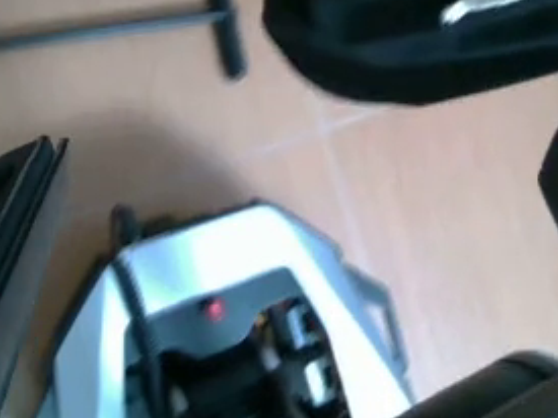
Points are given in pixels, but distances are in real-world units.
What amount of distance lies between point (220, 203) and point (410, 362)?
0.55 meters

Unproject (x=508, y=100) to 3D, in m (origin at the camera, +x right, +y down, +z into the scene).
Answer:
(0.553, -0.264, 1.610)

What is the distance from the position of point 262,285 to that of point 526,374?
54.6cm

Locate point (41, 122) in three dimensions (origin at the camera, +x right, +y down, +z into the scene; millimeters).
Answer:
(-416, -152, 1150)

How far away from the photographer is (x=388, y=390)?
106.6 centimetres

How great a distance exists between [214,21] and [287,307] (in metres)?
0.60

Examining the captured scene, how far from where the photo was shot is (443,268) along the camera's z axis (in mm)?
1502

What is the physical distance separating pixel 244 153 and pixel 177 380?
513 mm

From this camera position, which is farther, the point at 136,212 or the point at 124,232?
the point at 136,212

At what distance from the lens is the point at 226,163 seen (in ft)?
4.24

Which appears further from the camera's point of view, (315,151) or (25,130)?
(315,151)

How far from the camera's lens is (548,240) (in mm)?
1644

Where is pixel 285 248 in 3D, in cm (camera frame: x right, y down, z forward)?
(0.9, 5.8, 100.3)

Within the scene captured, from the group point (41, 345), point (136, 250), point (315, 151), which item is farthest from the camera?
point (315, 151)

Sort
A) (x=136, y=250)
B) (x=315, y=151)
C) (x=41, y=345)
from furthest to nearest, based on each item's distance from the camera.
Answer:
(x=315, y=151) → (x=41, y=345) → (x=136, y=250)

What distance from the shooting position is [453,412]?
440 mm

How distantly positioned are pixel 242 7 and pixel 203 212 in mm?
424

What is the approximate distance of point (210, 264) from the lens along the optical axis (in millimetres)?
957

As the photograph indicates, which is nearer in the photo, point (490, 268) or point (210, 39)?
point (210, 39)

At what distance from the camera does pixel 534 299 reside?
161.1 cm

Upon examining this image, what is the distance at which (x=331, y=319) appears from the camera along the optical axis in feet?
3.37

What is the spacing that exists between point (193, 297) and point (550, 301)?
1043 mm

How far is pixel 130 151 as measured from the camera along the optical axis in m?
1.22
